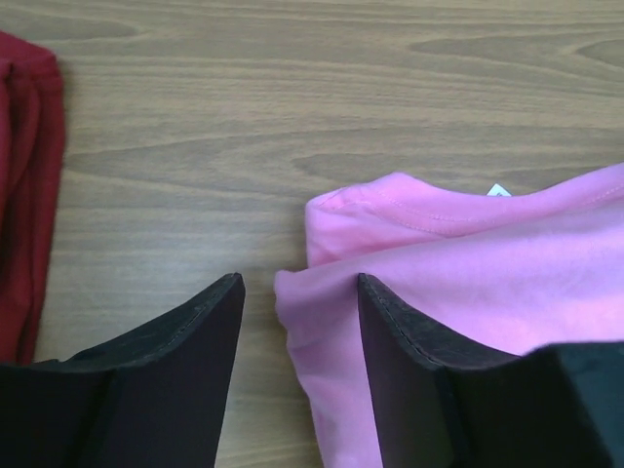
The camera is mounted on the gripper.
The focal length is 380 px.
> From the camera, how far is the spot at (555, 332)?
18.4 cm
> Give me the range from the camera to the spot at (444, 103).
21.0 cm
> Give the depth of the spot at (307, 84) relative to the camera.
20.6 cm
